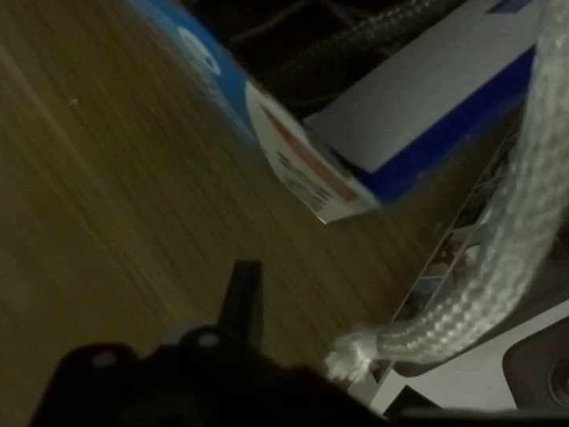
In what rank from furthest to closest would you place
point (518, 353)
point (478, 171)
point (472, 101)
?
1. point (478, 171)
2. point (518, 353)
3. point (472, 101)

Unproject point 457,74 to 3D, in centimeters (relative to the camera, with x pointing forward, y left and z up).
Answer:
(14.1, -4.3, 3.4)

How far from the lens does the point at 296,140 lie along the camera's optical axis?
0.421 ft

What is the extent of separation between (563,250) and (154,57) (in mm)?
254

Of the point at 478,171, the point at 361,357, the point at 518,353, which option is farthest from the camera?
the point at 478,171

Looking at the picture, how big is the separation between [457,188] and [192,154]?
6.34 inches

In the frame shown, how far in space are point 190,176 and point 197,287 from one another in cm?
6.7

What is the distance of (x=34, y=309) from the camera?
0.36 metres

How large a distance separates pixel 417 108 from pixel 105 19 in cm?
27.4

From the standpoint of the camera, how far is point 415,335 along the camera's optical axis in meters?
0.16

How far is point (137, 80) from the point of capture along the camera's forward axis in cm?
35.5

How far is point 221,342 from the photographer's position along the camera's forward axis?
115 millimetres

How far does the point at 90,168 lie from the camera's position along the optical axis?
356 mm

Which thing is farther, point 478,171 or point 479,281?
point 478,171

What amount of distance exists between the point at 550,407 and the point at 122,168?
268 mm

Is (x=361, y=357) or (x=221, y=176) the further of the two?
(x=221, y=176)

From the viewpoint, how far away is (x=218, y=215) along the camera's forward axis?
353 mm

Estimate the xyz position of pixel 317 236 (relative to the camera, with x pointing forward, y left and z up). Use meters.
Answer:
(0.351, -0.020, -0.014)

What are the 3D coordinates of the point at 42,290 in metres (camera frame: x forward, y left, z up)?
(0.356, 0.144, -0.046)

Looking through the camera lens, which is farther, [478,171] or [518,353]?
[478,171]

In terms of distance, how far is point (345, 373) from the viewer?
0.23 m

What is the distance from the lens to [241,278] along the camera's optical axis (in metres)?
0.14

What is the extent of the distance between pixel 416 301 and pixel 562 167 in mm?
220
